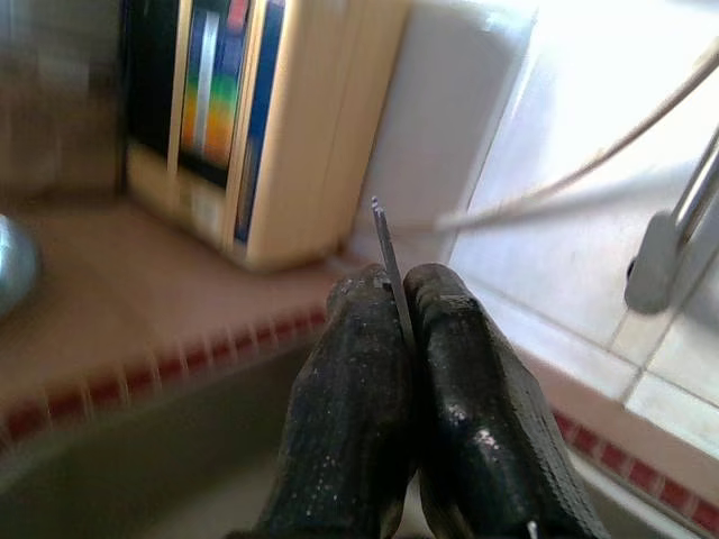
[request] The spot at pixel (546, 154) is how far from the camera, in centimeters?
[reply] Close to 39.0cm.
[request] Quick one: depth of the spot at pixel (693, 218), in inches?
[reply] It's 12.8in away.
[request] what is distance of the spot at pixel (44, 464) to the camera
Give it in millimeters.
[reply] Depth: 235mm.
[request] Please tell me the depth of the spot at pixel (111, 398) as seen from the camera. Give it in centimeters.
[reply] Close to 25.9cm.
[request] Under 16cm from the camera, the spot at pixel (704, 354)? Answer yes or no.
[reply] no
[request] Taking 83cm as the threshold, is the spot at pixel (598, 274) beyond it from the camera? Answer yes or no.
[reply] no
